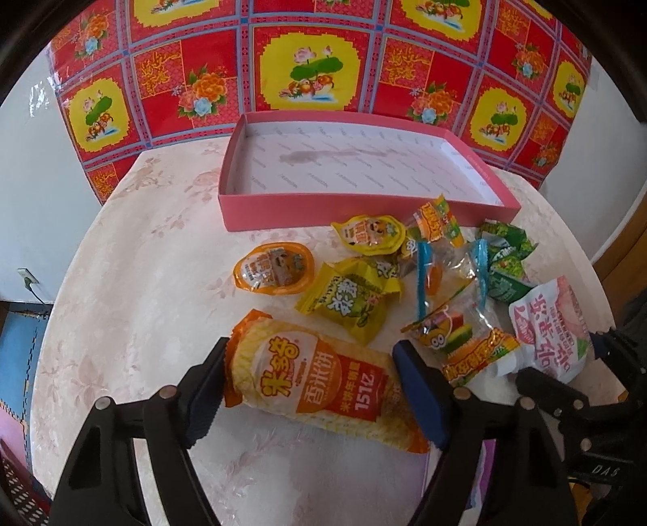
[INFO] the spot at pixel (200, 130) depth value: 25 cm
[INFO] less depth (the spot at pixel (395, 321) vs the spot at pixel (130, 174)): The spot at pixel (395, 321)
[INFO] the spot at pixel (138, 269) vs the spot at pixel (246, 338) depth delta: 4 cm
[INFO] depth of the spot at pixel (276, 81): 22 cm
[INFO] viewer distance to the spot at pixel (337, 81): 22 cm
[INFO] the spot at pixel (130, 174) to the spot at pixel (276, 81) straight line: 20 cm
